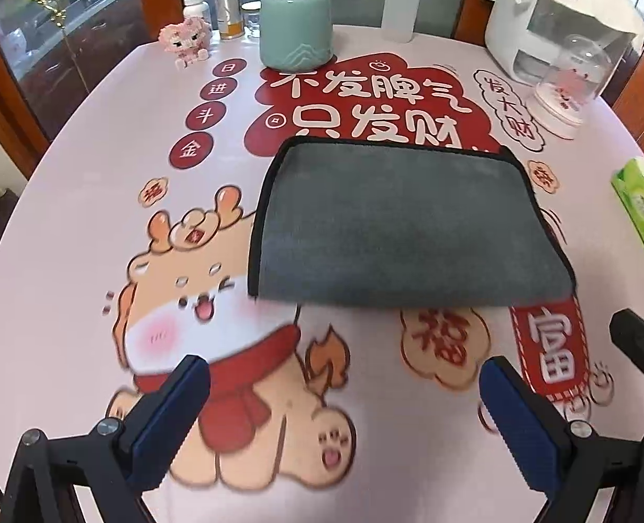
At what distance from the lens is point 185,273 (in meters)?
0.270

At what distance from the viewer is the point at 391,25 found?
0.470 meters

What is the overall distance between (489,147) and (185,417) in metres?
0.422

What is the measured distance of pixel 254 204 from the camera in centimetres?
30.5

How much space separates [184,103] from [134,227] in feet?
0.710

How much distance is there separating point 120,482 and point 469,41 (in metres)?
0.824

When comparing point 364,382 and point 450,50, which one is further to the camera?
point 450,50

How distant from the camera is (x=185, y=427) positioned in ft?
0.286

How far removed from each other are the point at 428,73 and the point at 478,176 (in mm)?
247

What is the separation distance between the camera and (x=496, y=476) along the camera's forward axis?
0.614ft

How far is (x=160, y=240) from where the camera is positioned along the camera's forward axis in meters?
0.286

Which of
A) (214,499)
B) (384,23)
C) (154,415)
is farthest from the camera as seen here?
(384,23)

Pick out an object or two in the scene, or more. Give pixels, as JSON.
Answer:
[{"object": "desk", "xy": [55, 280]}]

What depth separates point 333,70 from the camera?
1.408ft

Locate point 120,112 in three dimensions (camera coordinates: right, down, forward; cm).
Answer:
(-32.2, -23.6, 39.7)

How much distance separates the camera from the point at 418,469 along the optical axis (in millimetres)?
196

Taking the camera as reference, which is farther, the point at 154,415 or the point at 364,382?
the point at 364,382

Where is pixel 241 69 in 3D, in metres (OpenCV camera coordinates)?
(-0.131, -0.304, 0.435)
